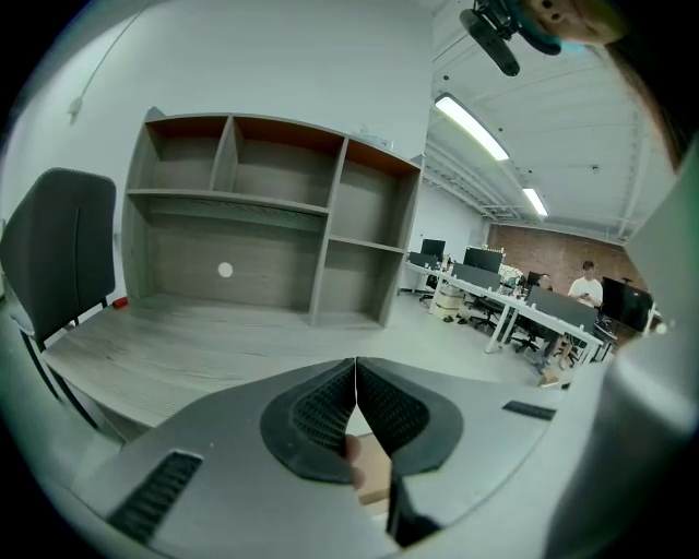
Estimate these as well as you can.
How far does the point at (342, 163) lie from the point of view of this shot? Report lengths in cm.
~38.0 centimeters
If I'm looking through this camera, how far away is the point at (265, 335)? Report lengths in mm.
~393 millimeters
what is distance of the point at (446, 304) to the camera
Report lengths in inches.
~100.7 inches
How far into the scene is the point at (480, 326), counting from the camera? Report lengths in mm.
~2545 millimeters
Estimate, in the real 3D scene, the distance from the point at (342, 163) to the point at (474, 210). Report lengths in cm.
~514.7 centimeters
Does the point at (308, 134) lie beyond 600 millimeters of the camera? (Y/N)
N
